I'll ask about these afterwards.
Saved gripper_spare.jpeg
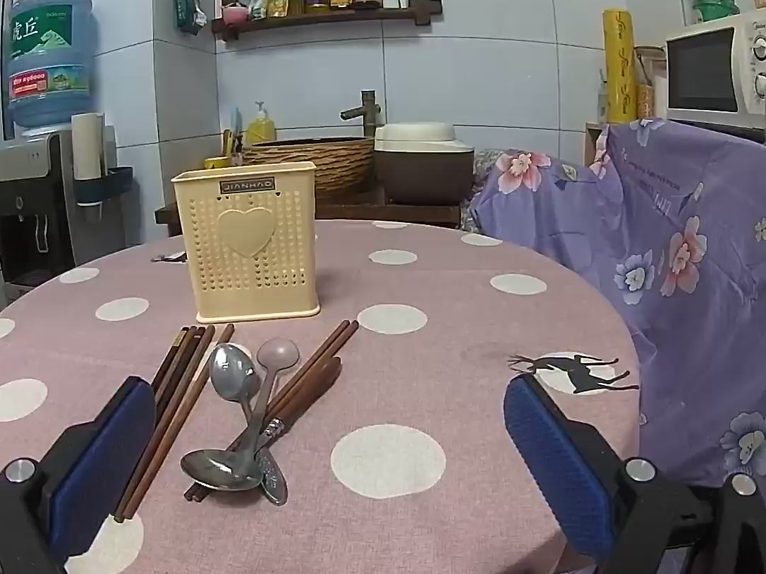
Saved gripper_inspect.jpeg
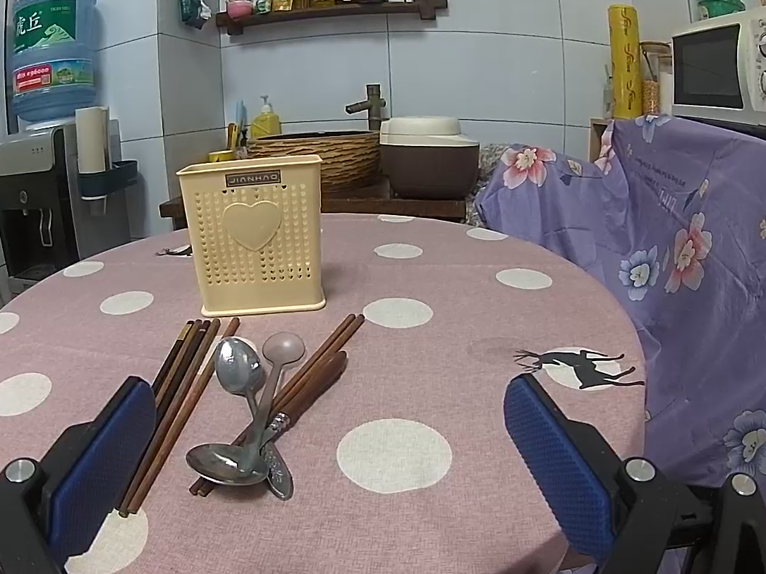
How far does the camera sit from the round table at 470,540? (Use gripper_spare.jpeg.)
0.178 metres
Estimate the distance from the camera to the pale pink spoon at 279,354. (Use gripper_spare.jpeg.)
0.358 metres
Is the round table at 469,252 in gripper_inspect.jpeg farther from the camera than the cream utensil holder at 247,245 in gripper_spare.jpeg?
yes
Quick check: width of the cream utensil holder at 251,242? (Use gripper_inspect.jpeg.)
0.130 metres
